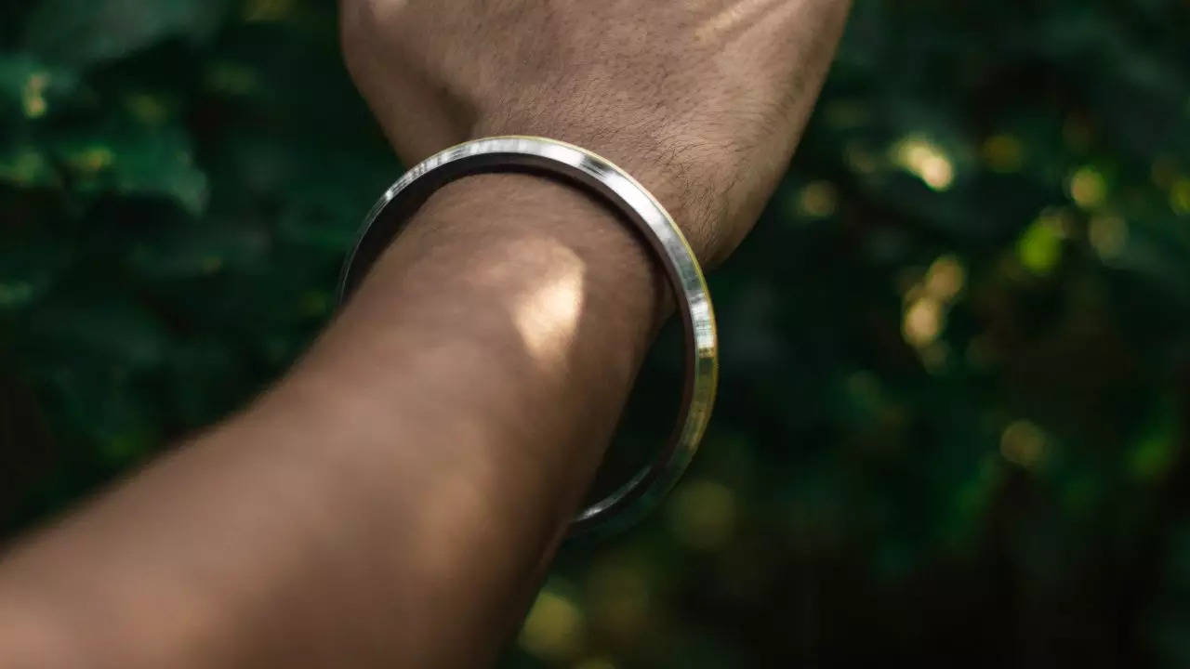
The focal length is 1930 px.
distance from camera to the bracelet at (x=657, y=241)?
32.8 cm.

Set the gripper width for the bracelet at (x=657, y=241): how wide is it?
6.5 cm.

